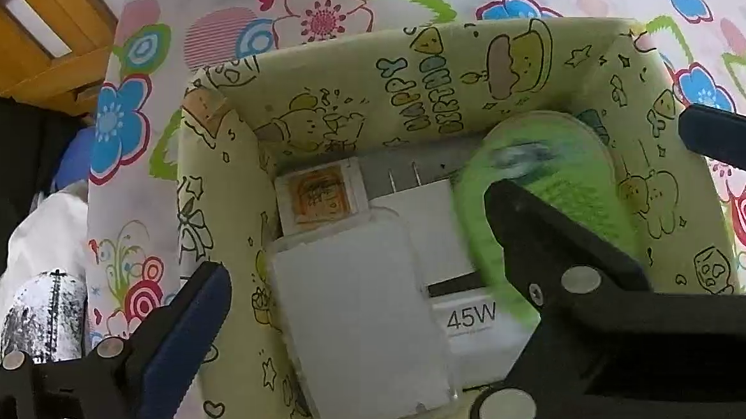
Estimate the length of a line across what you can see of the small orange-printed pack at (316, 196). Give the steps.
Actual size ≈ 4.3 cm
Edges: (278, 206), (364, 185)
Apparent size = √((364 − 278)² + (206 − 185)²) = 89 px
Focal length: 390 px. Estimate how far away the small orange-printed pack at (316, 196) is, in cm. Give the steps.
Depth = focal length × actual size ÷ apparent size = 390 × 4.3 ÷ 89 = 18.8 cm
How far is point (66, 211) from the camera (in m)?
0.369
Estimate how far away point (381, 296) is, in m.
0.136
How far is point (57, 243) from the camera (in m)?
0.338
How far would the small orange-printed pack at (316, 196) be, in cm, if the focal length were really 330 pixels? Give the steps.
Depth = focal length × actual size ÷ apparent size = 330 × 4.3 ÷ 89 = 15.9 cm
